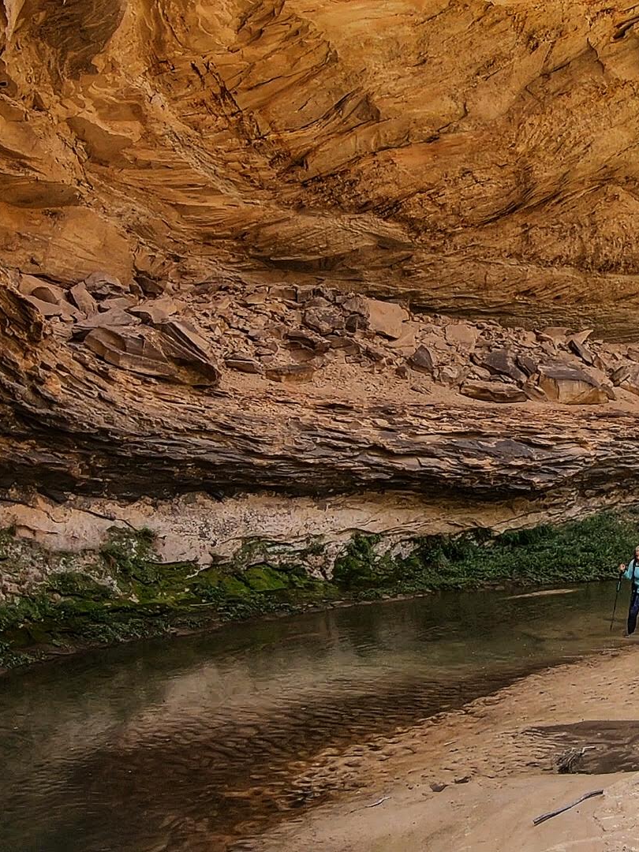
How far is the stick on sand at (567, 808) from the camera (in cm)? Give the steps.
Edge pixels: (532, 823), (603, 789)
Actual size ≈ 43.4 cm
Size in pixels = √((603 − 532)² + (823 − 789)²) = 79 px
Focal length ≈ 830 px
Distance = focal length × actual size / size in pixels = 830 × 43.4 / 79 = 456.0 cm
